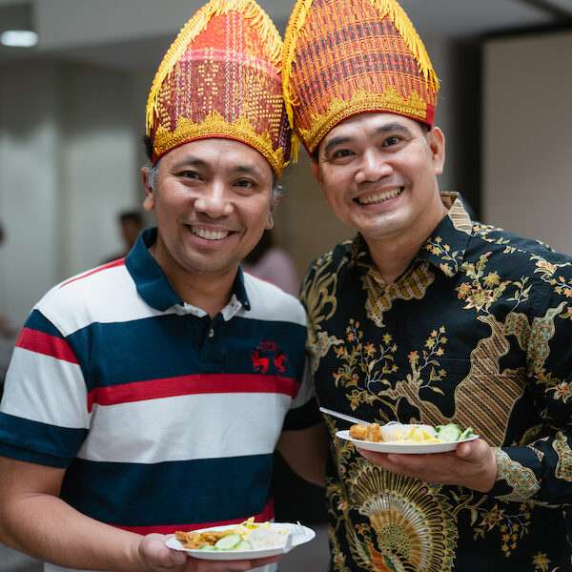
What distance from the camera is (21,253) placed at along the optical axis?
7.56 metres

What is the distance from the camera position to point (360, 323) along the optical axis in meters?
1.60

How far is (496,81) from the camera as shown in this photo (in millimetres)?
5059

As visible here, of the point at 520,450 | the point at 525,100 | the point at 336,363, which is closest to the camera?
the point at 520,450

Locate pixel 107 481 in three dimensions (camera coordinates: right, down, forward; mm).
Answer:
(-344, 377, 1493)

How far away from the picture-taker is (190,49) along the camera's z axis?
159cm

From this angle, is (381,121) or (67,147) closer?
(381,121)

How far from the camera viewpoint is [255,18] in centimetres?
165

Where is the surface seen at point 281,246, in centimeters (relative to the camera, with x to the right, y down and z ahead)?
(-3, -31, 608)

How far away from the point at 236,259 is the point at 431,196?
41 centimetres

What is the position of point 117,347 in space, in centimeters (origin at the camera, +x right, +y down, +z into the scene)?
(-32, 12, 149)

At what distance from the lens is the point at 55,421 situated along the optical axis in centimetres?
142

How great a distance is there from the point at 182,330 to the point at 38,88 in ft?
21.4

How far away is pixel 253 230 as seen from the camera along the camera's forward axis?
1.57m

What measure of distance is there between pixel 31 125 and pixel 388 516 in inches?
267

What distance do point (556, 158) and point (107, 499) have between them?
4.14m

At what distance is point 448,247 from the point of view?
1.50m

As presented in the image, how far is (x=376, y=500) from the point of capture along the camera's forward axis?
1531 millimetres

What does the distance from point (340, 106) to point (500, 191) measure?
382 cm

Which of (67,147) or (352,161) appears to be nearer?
(352,161)

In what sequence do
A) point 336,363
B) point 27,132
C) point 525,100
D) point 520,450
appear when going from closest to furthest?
1. point 520,450
2. point 336,363
3. point 525,100
4. point 27,132

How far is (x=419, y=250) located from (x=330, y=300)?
26cm

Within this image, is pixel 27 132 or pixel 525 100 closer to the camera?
pixel 525 100
